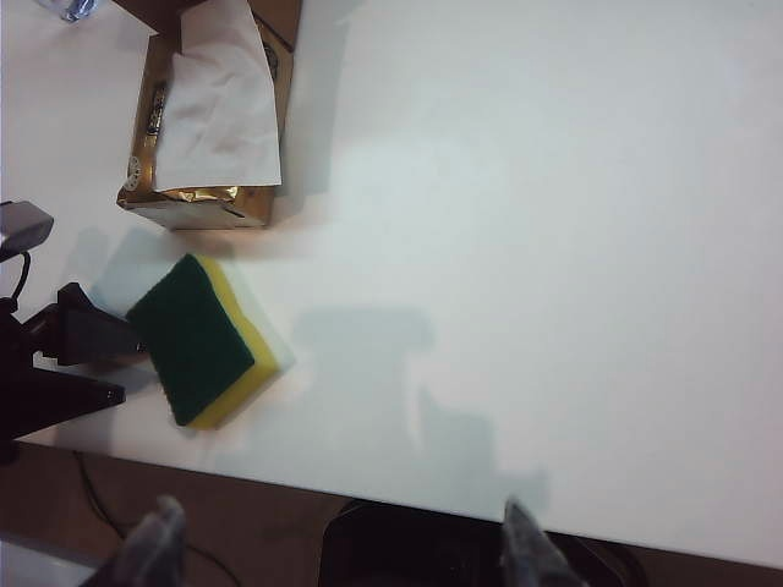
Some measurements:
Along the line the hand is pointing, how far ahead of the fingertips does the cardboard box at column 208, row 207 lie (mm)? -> Along the gripper's pointing direction, the cardboard box at column 208, row 207 lies ahead of the fingertips by 287mm.
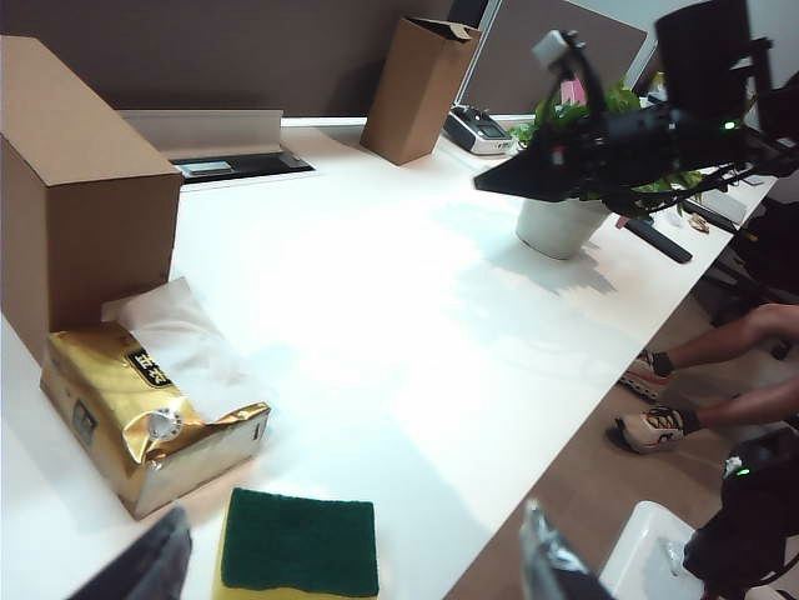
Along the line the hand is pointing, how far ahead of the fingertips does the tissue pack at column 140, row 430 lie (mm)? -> Along the gripper's pointing direction, the tissue pack at column 140, row 430 lies ahead of the fingertips by 215mm.
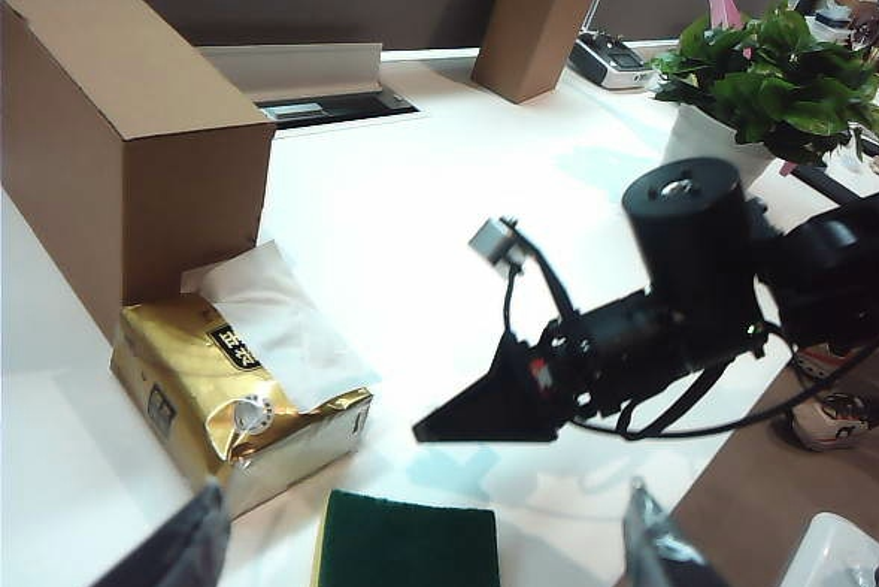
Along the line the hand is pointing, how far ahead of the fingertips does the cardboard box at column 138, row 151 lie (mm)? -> Along the gripper's pointing direction, the cardboard box at column 138, row 151 lies ahead of the fingertips by 278mm.
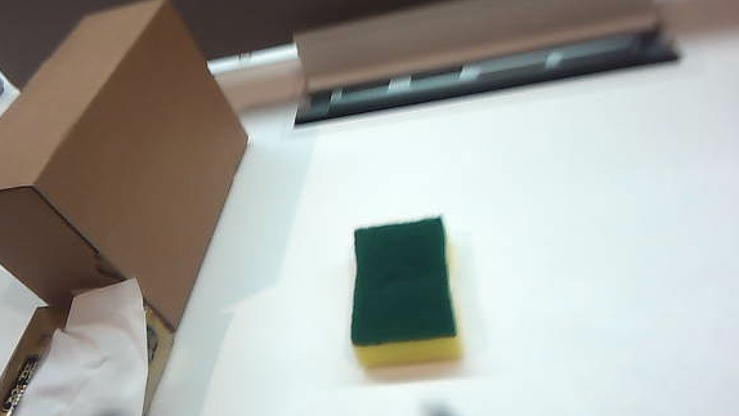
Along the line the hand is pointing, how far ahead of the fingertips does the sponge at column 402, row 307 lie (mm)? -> Along the gripper's pointing direction, the sponge at column 402, row 307 lies ahead of the fingertips by 229mm.
